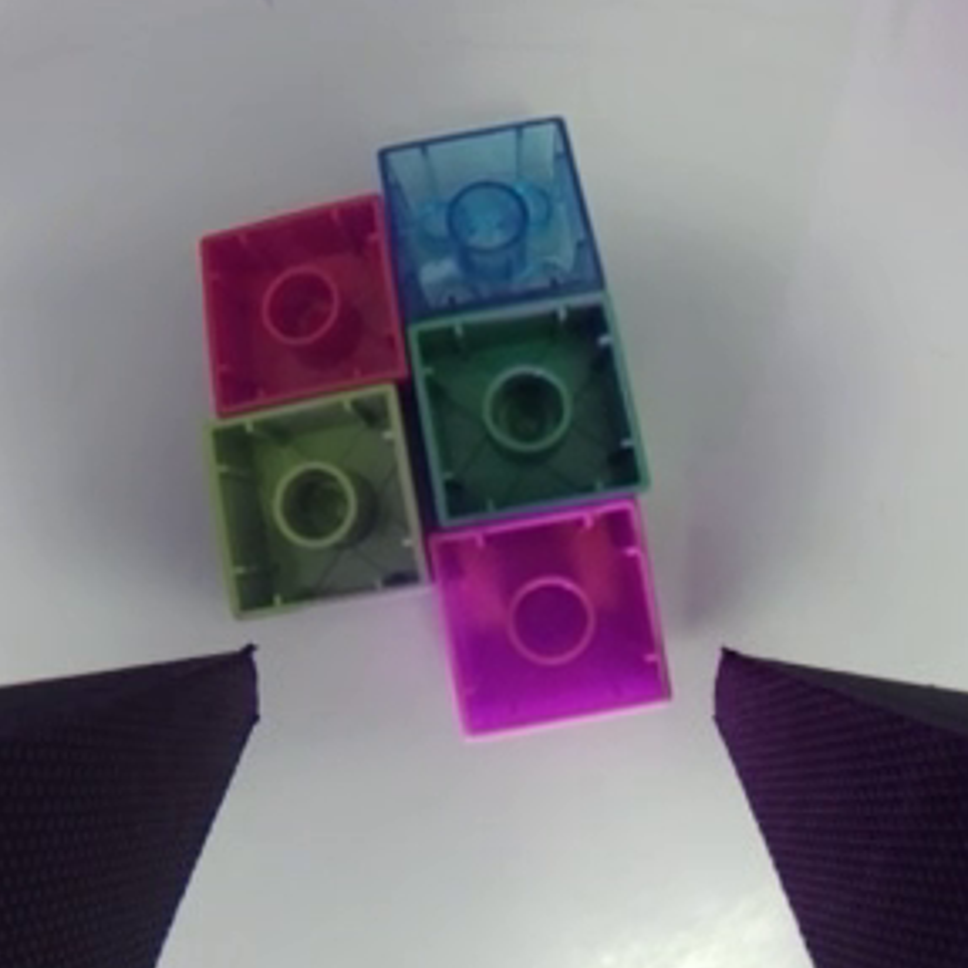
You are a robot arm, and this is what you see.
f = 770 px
Based on the image, is the magenta brick near (544,578) less than 5 cm across?
Options: Yes | No
Yes
Keeping the green brick near (311,480) where it is, which way must the magenta brick near (544,578) be moved to reach it, right or left?
Options: left | right
left
Is the green brick near (311,480) narrow enough for a 7 cm grip?
Options: No | Yes
Yes
